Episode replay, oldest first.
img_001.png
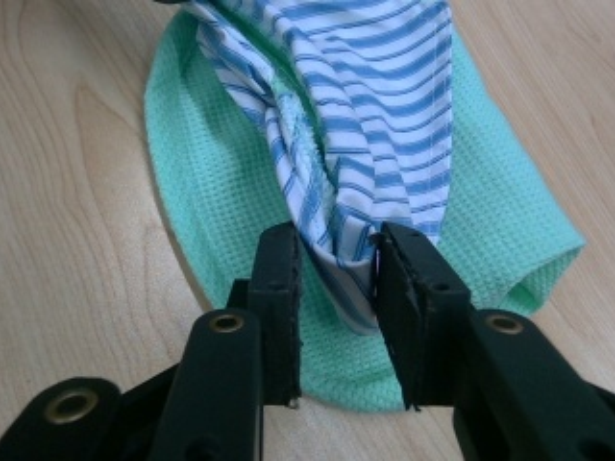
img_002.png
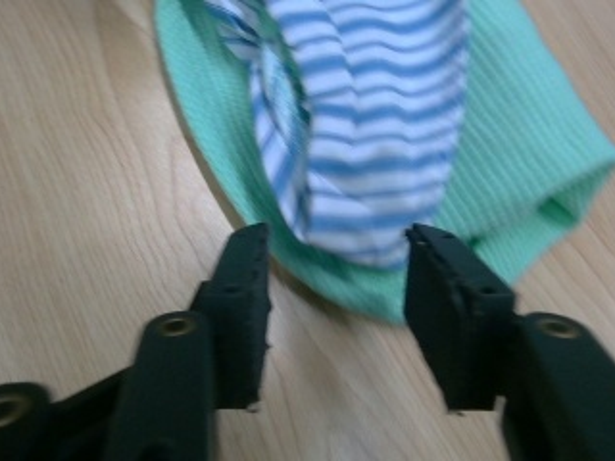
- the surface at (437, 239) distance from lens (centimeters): 9.0
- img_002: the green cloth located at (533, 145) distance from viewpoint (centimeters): 12.9
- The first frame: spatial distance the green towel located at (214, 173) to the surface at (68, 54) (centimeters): 6.7
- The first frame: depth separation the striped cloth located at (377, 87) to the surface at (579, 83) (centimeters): 9.8
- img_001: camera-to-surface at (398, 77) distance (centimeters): 13.6
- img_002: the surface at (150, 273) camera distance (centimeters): 11.4
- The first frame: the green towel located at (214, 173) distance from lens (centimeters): 14.2
